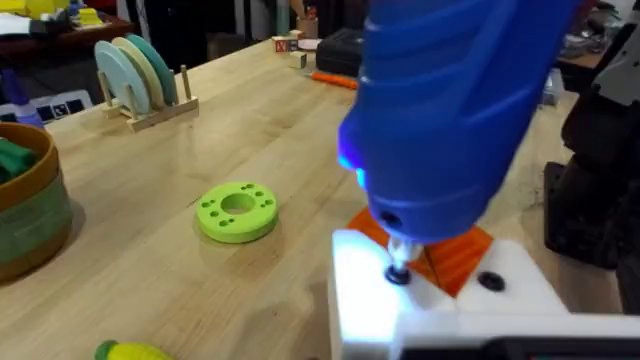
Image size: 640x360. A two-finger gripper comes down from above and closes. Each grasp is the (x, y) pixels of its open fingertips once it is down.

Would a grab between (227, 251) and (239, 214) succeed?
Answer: Yes

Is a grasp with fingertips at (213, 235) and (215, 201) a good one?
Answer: No

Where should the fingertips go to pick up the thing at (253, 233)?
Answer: [[219, 253], [236, 213]]

